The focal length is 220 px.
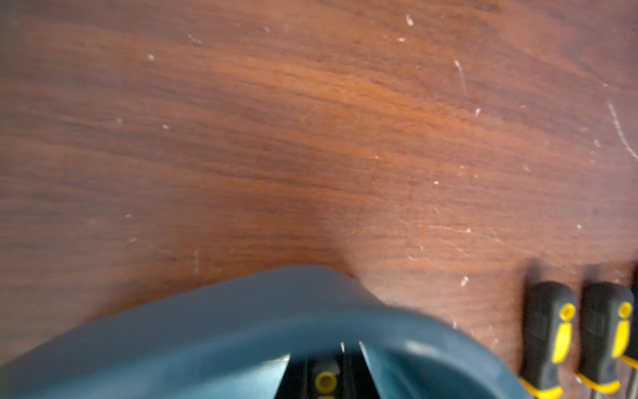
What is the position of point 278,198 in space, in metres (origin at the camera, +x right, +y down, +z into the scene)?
(-0.017, -0.007, 0.093)

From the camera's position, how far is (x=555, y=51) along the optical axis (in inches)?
4.34

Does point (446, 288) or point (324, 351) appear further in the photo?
point (446, 288)

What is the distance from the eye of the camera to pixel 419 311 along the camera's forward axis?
4.42 inches

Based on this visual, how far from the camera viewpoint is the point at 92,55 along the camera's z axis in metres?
0.08

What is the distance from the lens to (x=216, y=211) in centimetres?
8.9

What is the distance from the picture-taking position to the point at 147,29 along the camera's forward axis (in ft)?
0.26

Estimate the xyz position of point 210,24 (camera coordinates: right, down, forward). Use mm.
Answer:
(-40, -65, 82)

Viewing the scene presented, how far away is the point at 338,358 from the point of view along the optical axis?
0.257ft

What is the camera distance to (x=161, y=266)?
8.7 cm

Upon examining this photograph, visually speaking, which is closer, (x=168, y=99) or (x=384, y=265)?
(x=168, y=99)

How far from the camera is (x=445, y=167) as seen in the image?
0.11 metres

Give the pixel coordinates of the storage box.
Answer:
(206,328)

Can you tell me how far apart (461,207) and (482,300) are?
49mm

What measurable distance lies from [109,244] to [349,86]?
10.9cm

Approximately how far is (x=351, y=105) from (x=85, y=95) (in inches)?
3.75
